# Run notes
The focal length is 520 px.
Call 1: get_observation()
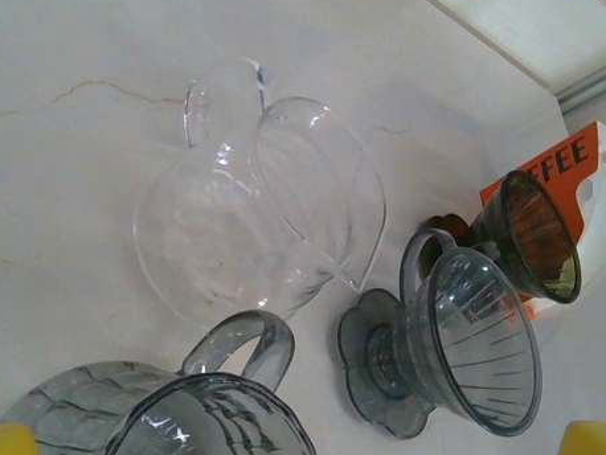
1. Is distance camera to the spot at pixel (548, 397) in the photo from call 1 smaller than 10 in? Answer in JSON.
{"estimate": false}
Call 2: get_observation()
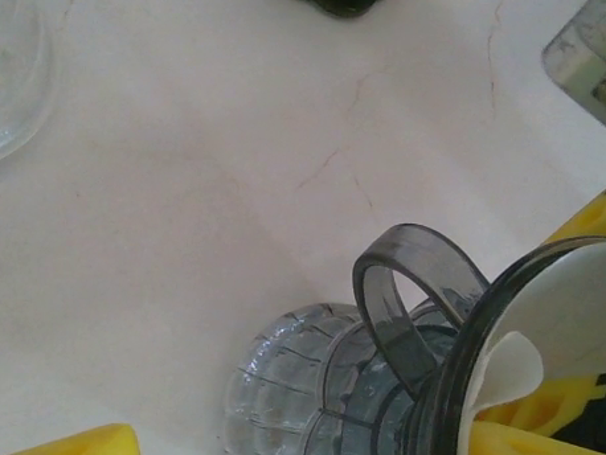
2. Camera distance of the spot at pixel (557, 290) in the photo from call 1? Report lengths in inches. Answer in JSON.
{"estimate_in": 15.5}
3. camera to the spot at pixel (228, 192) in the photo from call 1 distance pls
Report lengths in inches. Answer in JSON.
{"estimate_in": 12.3}
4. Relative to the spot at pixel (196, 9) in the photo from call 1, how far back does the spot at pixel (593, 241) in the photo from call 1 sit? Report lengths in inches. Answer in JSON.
{"estimate_in": 3.8}
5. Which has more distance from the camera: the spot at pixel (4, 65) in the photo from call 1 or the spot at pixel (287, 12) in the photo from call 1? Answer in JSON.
{"estimate": "spot at pixel (287, 12) in the photo from call 1"}
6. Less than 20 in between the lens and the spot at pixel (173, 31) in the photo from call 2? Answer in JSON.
{"estimate": true}
